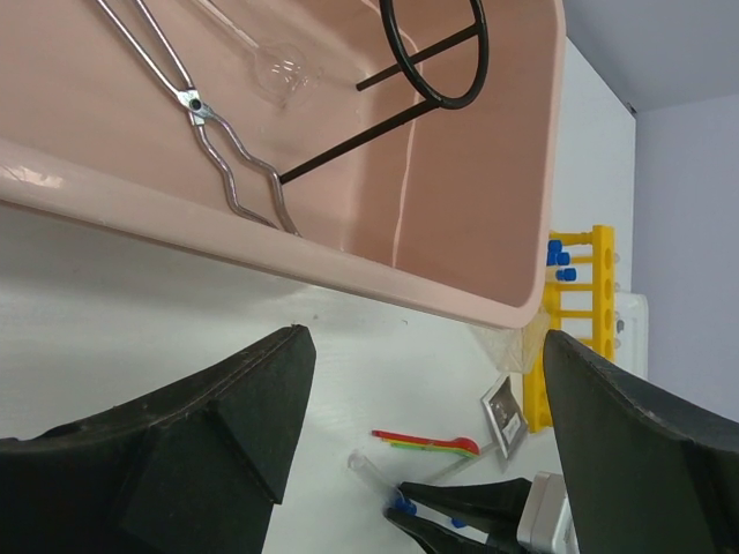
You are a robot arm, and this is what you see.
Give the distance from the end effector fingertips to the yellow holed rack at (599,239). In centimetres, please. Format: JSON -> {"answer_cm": 40.1}
